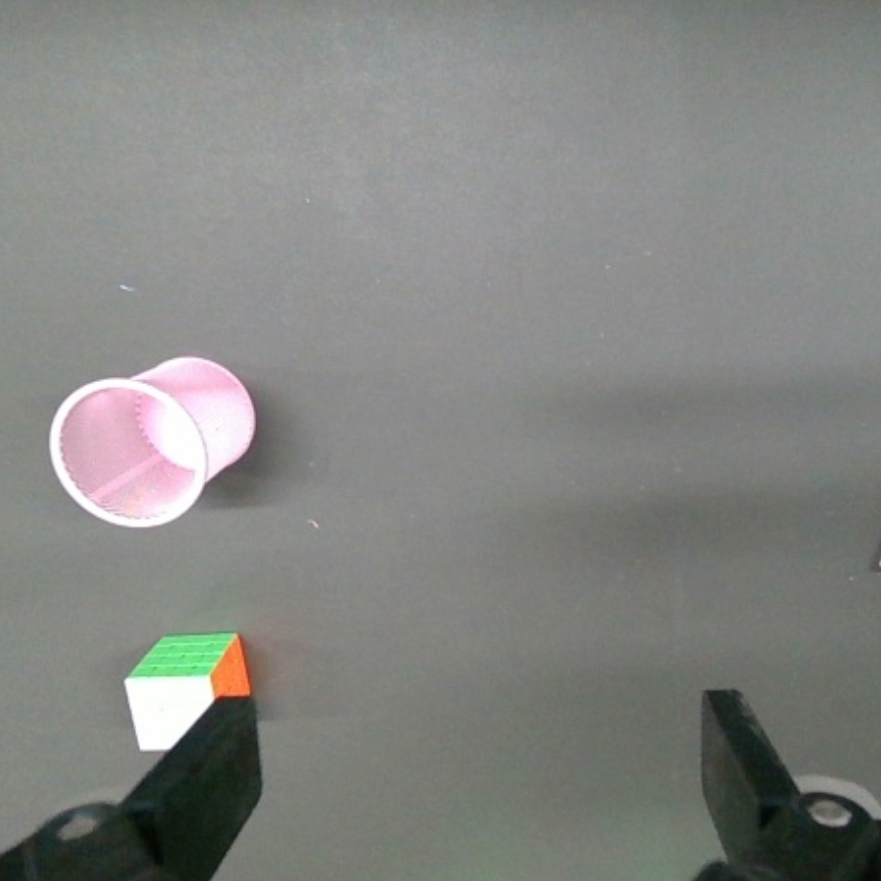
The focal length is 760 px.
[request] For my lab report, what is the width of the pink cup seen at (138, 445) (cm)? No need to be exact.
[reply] 9
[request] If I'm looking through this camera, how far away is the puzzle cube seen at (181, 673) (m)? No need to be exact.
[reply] 0.54
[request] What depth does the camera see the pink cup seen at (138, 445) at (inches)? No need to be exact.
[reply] 21
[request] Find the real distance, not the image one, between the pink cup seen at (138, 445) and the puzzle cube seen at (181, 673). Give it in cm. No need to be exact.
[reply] 16
